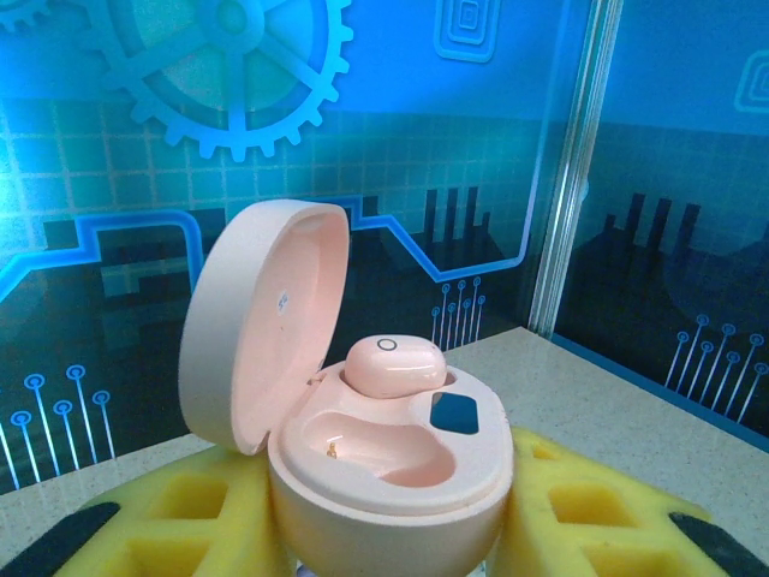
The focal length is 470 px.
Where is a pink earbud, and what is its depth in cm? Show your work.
Pixel: (388, 366)
Edge pixels: (345, 367), (446, 367)
Span in pixels = 446 - 345 = 101 px
Actual span ≈ 2.0 cm
Depth = focal length × actual span / span in pixels = 470 × 2.0 / 101 = 9.3 cm
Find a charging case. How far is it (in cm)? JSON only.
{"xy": [388, 487], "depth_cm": 6.0}
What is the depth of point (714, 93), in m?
0.663
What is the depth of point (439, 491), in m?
0.060
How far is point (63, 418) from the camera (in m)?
0.513
